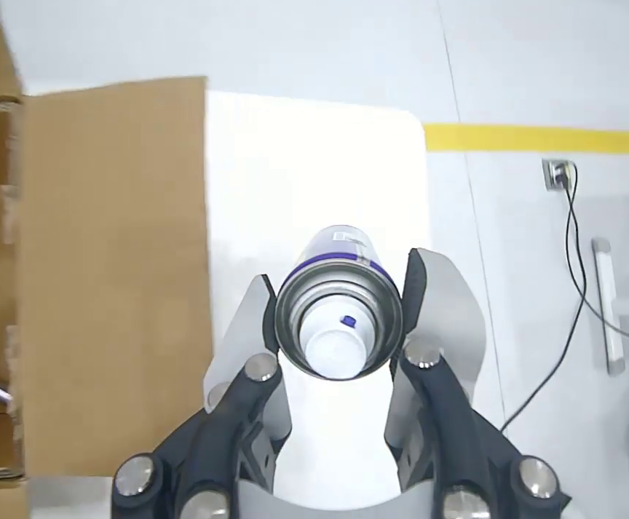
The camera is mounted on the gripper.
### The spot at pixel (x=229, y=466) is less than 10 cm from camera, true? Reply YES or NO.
YES

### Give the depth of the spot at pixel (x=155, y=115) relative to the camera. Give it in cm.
22.7 cm

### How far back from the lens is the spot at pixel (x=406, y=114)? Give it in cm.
45.6 cm

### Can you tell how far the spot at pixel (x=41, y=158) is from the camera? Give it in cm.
23.2 cm

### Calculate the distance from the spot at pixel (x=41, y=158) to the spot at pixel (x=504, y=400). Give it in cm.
119.5 cm

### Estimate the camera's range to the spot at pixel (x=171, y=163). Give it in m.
0.222 m

